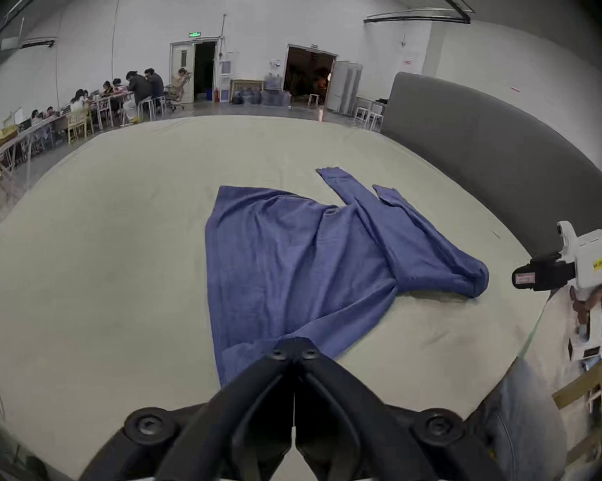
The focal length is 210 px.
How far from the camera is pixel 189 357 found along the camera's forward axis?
0.580ft

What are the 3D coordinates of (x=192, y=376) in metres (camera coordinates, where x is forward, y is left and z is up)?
(0.163, 0.110, -0.138)

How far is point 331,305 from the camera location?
25.4cm

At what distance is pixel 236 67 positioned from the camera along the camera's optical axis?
4.548 m

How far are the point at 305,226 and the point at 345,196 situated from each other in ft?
0.560

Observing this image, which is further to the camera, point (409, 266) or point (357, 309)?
point (409, 266)

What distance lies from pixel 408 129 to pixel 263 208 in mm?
1219

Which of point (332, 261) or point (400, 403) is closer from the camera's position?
point (400, 403)

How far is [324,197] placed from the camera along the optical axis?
462mm

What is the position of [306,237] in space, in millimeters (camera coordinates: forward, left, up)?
(330, -9, 5)

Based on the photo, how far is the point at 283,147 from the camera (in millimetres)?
682

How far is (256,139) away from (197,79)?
6768 mm

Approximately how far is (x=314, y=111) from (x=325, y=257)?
655.3cm

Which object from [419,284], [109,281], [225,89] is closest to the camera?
[109,281]

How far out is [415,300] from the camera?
283 mm

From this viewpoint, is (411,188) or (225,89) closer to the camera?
(411,188)

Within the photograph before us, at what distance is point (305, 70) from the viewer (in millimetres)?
5558

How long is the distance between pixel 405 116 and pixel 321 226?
123.8cm

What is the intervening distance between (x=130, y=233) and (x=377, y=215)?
0.477 metres

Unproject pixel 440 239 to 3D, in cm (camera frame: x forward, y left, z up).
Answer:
(36.9, -28.7, 0.5)

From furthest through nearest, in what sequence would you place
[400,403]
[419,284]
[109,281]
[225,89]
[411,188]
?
[225,89], [411,188], [419,284], [109,281], [400,403]

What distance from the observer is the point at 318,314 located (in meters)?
0.240

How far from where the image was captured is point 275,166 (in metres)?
0.549
